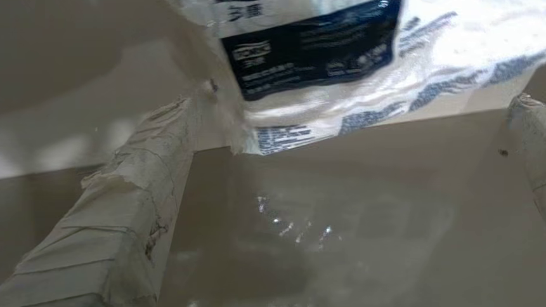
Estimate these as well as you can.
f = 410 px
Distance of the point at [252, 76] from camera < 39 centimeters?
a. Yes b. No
a. Yes
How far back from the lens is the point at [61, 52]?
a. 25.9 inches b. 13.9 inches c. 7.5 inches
c. 7.5 inches
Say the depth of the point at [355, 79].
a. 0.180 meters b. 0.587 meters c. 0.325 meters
a. 0.180 meters
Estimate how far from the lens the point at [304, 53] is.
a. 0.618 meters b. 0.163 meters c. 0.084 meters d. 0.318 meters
b. 0.163 meters
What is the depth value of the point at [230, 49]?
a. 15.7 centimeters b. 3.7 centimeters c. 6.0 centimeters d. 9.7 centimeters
a. 15.7 centimeters
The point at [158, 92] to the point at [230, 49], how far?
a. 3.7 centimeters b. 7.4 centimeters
b. 7.4 centimeters
